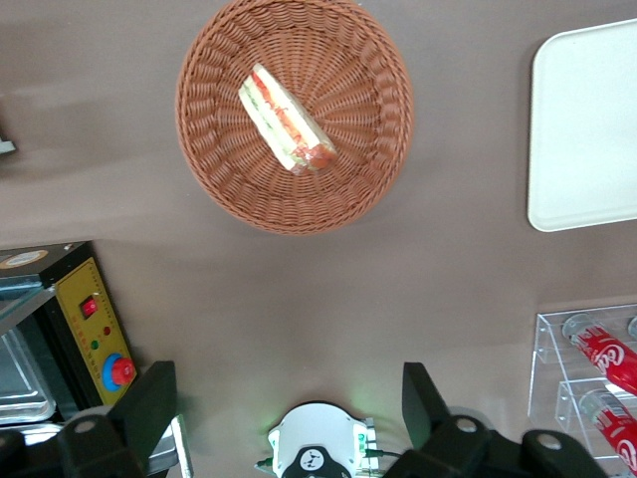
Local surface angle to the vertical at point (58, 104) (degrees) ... 90
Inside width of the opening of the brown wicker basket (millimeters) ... 275
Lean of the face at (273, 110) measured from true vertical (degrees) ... 48
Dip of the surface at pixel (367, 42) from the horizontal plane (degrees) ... 67
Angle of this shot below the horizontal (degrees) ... 68
